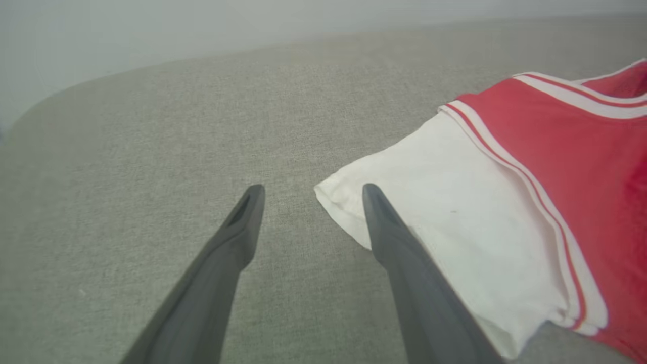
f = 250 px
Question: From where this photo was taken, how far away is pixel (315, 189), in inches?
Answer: 6.8

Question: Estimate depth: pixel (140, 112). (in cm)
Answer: 23.8

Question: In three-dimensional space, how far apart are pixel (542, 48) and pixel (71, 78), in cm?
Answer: 75.6

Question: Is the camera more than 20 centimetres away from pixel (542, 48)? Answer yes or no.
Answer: yes

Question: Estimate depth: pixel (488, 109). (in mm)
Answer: 190

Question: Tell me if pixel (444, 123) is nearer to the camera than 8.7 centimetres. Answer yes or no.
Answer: no

